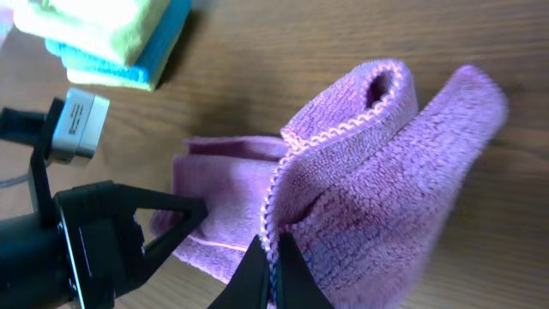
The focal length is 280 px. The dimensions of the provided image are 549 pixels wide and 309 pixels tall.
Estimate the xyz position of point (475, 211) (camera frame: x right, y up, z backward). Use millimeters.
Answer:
(124, -35, -168)

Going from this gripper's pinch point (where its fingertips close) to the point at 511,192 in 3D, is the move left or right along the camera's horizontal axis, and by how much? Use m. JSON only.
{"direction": "right", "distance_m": 0.143}

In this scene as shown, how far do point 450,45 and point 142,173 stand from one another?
0.306m

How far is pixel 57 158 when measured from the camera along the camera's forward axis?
0.579 ft

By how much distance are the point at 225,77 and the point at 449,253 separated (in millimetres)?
247

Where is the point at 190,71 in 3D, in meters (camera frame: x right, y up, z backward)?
(-0.094, 0.094, -0.320)

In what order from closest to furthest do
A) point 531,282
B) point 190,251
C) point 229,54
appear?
point 531,282 < point 190,251 < point 229,54

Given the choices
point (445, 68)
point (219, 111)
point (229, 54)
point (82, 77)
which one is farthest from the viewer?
point (82, 77)

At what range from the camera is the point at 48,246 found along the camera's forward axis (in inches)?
5.74

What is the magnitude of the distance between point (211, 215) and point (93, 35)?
221 millimetres

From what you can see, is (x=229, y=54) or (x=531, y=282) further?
(x=229, y=54)

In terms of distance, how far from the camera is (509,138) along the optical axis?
0.173 m

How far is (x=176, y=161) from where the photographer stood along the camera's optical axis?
0.847 ft

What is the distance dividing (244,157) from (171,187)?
3.05 inches

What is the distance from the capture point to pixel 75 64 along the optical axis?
0.341 m

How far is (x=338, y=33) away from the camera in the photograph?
253 mm

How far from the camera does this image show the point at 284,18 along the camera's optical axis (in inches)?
11.29

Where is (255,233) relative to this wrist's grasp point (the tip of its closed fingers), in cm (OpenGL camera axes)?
(-1.2, -2.6, -11.4)

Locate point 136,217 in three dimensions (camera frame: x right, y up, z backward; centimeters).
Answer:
(-13.7, -6.5, -28.1)

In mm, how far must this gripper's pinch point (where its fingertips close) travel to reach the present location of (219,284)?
151

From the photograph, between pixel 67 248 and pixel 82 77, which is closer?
pixel 67 248

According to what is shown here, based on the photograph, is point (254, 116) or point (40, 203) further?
point (254, 116)

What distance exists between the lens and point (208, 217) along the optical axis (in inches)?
9.12

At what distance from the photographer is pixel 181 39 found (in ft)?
1.143

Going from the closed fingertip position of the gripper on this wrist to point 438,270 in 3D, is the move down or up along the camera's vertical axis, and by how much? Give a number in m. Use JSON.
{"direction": "down", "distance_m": 0.036}

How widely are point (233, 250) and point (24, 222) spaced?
5.14 inches

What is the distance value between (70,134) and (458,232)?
9.74 inches
